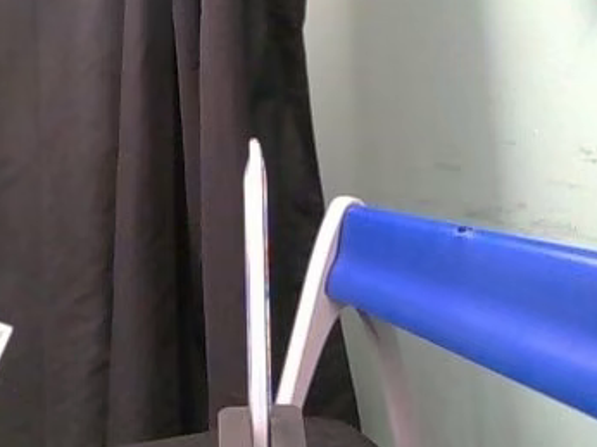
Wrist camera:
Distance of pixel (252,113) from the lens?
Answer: 94.5cm.
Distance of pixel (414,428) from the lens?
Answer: 58.5cm.
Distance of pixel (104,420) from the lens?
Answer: 112.2cm.
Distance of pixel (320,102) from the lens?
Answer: 133.3cm.
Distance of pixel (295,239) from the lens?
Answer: 101.9cm.
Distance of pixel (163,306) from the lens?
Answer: 102.6cm.
